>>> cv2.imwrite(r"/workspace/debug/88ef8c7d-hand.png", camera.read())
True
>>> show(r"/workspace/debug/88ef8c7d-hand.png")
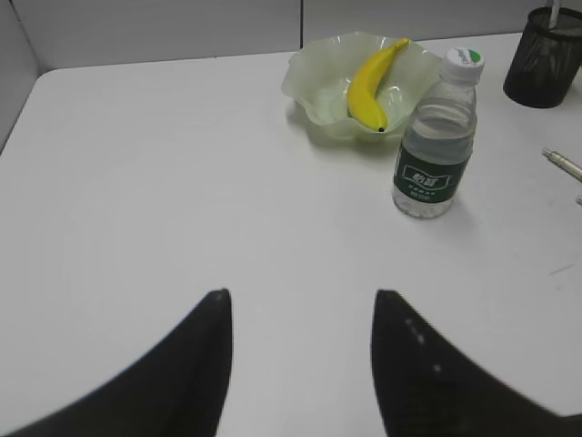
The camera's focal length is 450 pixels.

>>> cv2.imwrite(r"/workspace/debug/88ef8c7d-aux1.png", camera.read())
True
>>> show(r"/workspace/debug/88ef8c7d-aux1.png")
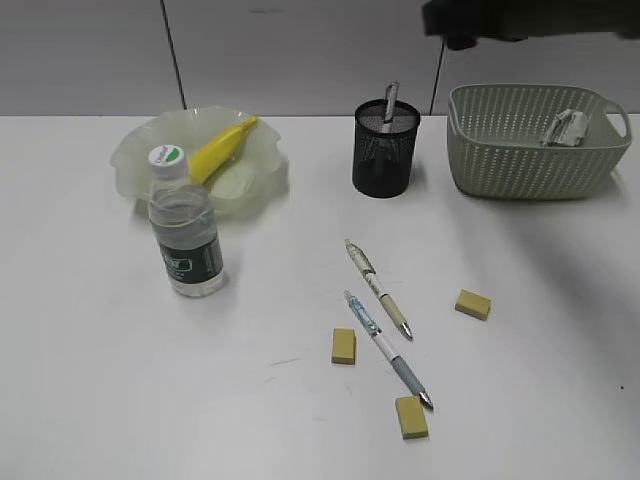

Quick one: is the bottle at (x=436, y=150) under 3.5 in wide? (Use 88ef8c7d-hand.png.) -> Yes
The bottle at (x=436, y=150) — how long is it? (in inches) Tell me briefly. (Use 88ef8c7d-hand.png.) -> My estimate is 6.7 in.
